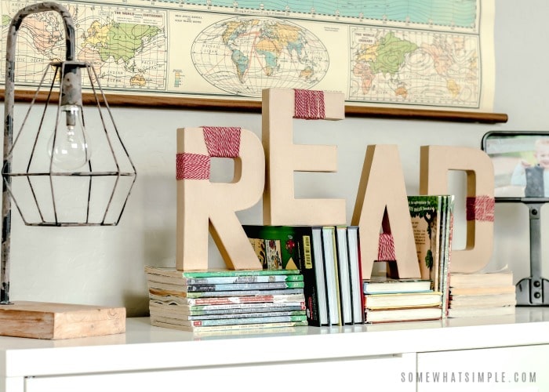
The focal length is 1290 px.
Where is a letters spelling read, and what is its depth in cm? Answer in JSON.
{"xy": [291, 211], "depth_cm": 189.0}
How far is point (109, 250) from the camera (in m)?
1.944
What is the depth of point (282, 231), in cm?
184.1
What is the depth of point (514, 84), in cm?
224.0
